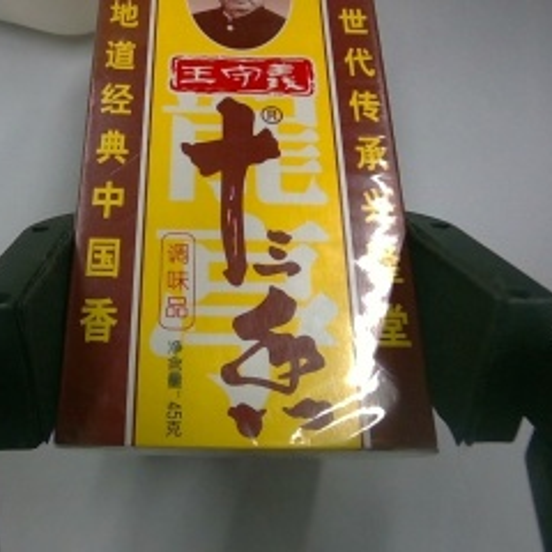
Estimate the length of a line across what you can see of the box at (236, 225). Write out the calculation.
Actual size ~ 5.3 cm
Edges: (77, 225), (403, 225)
Apparent size = 403 - 77 = 326 px
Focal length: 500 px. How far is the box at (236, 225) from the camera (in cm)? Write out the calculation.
Depth = focal length * actual size / apparent size = 500 * 5.3 / 326 = 8.1 cm
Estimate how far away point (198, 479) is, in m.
0.11
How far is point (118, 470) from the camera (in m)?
0.11
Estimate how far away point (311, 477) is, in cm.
11.5
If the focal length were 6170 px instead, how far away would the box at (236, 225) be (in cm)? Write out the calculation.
Depth = focal length * actual size / apparent size = 6170 * 5.3 / 326 = 100.3 cm
